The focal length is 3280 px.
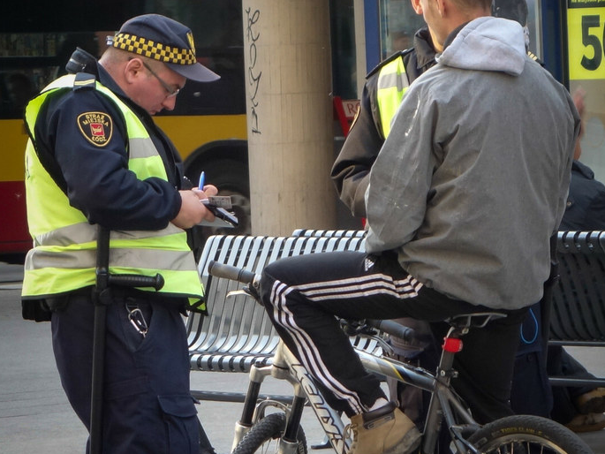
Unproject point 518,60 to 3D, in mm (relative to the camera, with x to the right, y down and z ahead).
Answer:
(532, -411, 8117)

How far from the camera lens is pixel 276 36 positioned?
24.0m

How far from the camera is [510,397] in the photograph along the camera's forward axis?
9279mm

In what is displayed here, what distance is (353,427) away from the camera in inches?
328

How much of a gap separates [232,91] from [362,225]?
2.05m

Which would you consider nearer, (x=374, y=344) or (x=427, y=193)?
(x=427, y=193)

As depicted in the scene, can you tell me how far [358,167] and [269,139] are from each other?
15197 mm

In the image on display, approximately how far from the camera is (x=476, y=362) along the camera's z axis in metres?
8.57

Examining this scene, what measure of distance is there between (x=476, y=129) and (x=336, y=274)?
1.82 feet

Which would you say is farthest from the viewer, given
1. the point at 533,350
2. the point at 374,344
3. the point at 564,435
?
the point at 374,344

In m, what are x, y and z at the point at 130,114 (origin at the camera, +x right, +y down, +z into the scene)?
(-0.46, -0.30, 8.70)

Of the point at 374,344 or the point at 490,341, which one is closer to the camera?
the point at 490,341

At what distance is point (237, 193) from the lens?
104 feet

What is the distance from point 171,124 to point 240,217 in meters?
1.12

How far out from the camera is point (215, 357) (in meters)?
13.4

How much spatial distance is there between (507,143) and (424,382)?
690 mm

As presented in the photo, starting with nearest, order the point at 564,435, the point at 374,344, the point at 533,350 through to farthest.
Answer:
the point at 564,435 < the point at 533,350 < the point at 374,344

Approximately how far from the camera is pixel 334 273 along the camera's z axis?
8246 millimetres

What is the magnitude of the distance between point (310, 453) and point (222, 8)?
57.7ft

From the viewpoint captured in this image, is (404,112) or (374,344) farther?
(374,344)

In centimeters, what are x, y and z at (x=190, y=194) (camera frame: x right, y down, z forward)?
(-29, -8, 862)

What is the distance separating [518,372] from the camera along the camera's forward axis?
31.5 ft

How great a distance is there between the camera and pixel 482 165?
8.00 m
